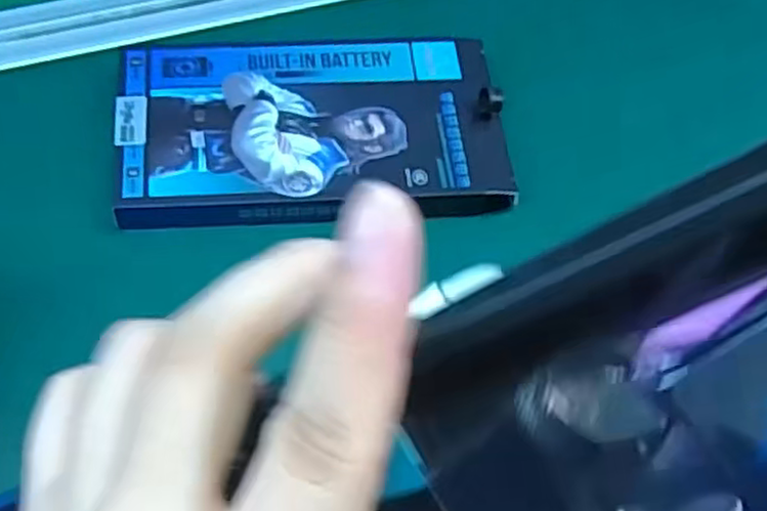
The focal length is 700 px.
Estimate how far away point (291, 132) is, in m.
0.322
